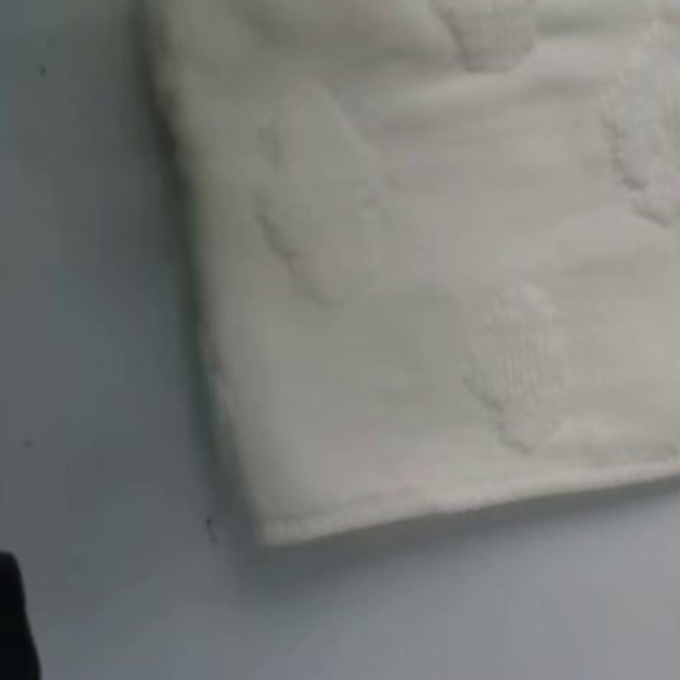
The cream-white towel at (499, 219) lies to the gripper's right.
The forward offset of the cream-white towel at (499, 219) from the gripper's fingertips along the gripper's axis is 4.7 inches.
